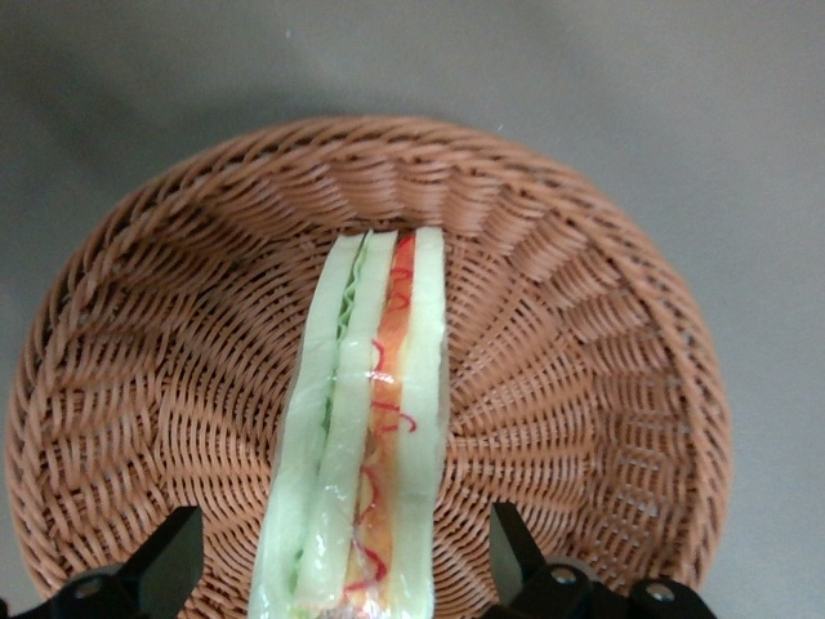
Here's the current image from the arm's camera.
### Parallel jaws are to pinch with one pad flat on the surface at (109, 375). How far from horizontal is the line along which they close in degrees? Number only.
31

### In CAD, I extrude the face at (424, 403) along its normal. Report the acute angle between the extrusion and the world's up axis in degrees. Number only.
46

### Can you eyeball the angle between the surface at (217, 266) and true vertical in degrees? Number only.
49

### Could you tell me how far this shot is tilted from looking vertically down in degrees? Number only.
10

